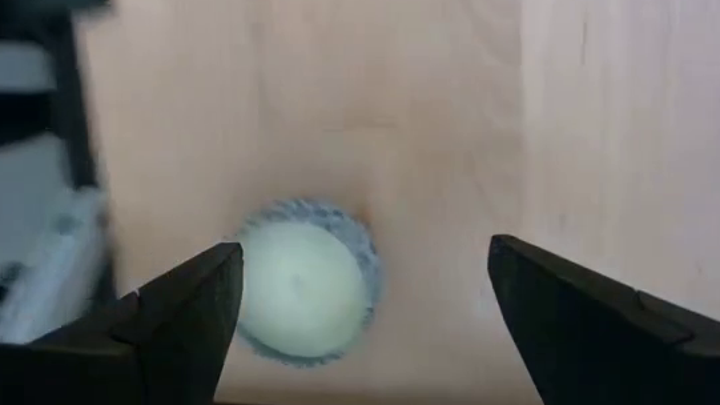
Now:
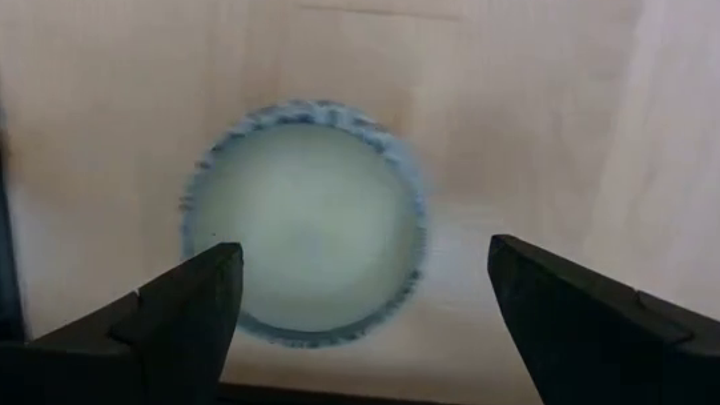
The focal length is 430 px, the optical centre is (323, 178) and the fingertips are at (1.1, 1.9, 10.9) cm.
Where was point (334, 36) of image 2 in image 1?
[310, 150]
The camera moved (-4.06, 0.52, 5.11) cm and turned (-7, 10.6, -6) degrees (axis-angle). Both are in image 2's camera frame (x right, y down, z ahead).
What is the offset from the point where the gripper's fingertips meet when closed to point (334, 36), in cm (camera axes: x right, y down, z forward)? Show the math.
Match in image 1: (310, 150)
Lens distortion: small
Corrected for the turn = (310, 150) rotated by (7, -10.6, 6) degrees = (234, 90)
Disparity in x = 234 − 334 = -100 px
Pixels from centre = 234 − 323 = -89 px
Depth = (focal length × move right − pixels from centre × move ahead) ÷ disparity = (430 × (-4.06) − (-89) × 5.11) ÷ (-100) = (-1745.8 − (-454.79)) ÷ (-100) = -1291.01 ÷ (-100) = 12.9 cm
Right of the camera = (x − centre x) × depth ÷ focal length = (334 − 323) × 12.9 ÷ 430 = 0.3 cm
Down from the camera = (y − centre y) × depth ÷ focal length = (36 − 178) × 12.9 ÷ 430 = -4.3 cm
Offset = (right, down, depth) − fingertips = (0.3, -4.3, 12.9) − (1.1, 1.9, 10.9) = (-0.8, -6.2, 2.0) cm
Would closing now pinch that exact spot? no
